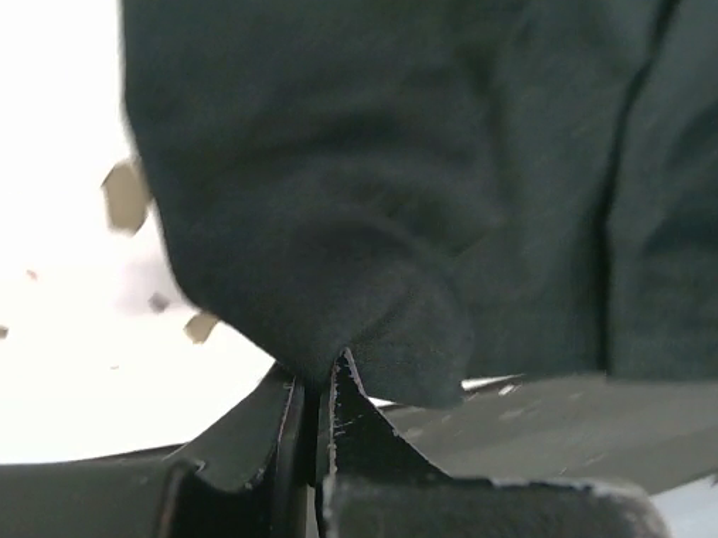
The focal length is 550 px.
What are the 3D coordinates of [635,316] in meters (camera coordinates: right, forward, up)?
(0.122, 0.244, -0.021)

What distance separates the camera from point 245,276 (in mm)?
149

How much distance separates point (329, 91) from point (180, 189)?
0.049 metres

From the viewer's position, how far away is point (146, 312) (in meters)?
0.162

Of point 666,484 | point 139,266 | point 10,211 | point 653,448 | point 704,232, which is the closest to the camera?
point 10,211

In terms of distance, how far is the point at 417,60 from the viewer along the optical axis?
159mm

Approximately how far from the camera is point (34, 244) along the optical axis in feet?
0.461

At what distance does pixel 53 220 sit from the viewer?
0.140 m

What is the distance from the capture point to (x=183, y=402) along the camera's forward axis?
0.594 feet

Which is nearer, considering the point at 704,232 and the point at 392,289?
the point at 392,289

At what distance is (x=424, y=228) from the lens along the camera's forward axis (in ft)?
0.595

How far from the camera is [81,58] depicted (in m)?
0.127

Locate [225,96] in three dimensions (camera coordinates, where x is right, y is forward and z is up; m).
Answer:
(-0.035, 0.142, 0.045)

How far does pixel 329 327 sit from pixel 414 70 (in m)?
0.080

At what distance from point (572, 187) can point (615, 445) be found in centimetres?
17.3

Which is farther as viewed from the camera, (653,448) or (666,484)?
(666,484)

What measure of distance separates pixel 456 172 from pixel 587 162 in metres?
0.058

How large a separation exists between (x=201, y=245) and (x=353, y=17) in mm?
74

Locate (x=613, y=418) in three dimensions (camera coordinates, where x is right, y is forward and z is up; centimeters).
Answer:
(13.4, 29.2, -7.9)

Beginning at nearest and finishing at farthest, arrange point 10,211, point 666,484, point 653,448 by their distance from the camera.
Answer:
1. point 10,211
2. point 653,448
3. point 666,484

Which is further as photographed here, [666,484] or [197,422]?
[666,484]

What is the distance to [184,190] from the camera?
5.83 inches

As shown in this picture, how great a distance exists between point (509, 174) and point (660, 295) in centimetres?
10.3
